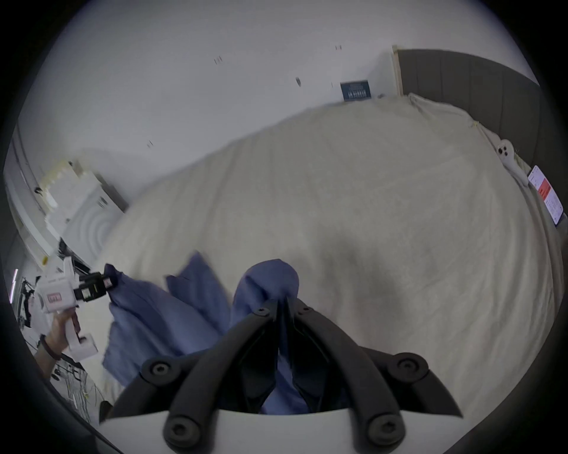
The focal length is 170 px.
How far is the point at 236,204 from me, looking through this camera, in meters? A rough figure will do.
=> 0.34 meters.
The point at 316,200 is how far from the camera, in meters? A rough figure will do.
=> 0.27 meters.
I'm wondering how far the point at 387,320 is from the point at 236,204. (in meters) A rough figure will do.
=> 0.32 meters.
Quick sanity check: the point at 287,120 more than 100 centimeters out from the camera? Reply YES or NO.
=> NO.
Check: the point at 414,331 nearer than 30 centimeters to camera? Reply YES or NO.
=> YES.
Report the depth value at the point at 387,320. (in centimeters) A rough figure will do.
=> 13 centimeters.
